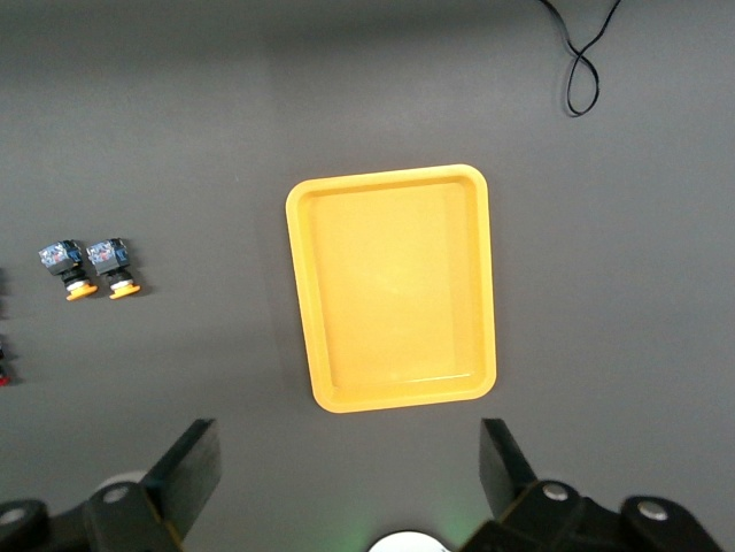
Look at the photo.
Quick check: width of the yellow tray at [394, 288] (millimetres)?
roughly 271 mm
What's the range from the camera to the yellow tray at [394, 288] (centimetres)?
roughly 63.8 cm
